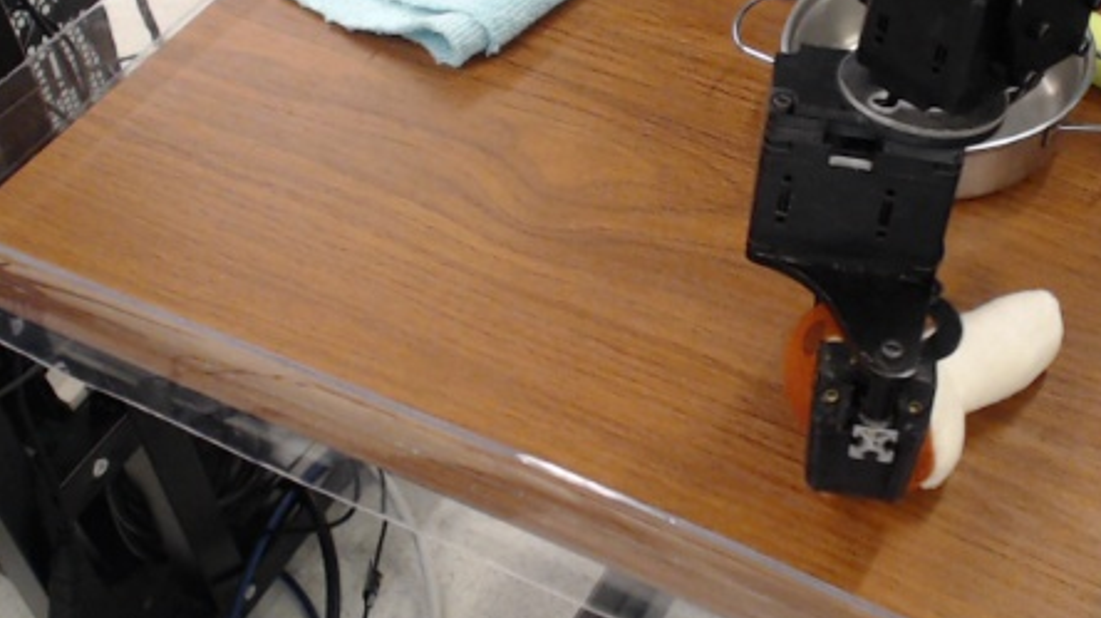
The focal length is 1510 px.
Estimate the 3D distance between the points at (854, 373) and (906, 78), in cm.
7.1
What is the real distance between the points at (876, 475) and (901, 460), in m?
0.02
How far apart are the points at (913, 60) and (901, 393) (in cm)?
7.9
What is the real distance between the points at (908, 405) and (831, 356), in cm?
2.2
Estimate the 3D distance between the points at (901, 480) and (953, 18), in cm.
12.1
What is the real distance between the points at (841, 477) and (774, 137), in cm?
9.7
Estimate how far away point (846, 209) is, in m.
0.35
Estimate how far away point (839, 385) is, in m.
0.36
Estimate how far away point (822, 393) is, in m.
0.36
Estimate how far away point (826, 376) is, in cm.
35.5
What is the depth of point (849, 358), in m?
0.36
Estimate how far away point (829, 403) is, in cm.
36.0
